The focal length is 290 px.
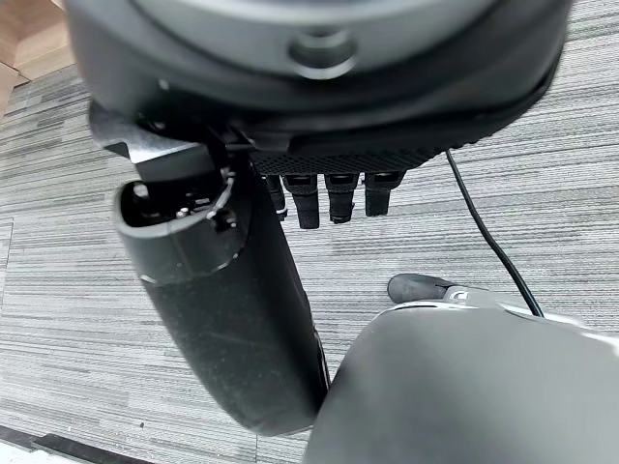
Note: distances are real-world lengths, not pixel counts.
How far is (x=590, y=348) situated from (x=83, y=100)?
4.194 feet

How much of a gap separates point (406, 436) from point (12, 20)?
154.8 cm

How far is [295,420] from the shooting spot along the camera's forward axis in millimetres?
93

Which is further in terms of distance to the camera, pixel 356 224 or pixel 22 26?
pixel 22 26

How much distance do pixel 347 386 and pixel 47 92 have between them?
1404 millimetres

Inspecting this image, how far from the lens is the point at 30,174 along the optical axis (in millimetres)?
981

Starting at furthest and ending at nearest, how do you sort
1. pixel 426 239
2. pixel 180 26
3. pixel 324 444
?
pixel 426 239 > pixel 324 444 > pixel 180 26

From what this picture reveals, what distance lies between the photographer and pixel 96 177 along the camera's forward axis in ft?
2.888

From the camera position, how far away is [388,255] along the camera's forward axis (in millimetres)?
588

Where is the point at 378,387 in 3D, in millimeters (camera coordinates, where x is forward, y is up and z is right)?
(96, -48, 23)

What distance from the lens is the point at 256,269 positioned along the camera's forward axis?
6.6cm

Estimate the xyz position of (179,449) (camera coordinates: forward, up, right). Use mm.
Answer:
(687, -490, -307)

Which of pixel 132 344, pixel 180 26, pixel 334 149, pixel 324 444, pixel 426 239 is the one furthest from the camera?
pixel 132 344

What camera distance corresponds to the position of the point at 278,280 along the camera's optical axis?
0.233 ft

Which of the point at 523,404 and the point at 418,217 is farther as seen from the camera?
the point at 418,217

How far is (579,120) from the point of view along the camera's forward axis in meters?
0.515

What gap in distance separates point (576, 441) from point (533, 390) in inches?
0.63

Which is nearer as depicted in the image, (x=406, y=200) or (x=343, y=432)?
(x=343, y=432)

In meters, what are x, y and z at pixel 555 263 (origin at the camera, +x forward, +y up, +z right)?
(0.506, -0.037, 0.426)

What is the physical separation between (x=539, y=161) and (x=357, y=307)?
1.404 feet

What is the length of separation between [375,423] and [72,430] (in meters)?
1.084

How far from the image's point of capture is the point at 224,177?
6.2 cm

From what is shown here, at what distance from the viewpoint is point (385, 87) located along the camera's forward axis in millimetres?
48
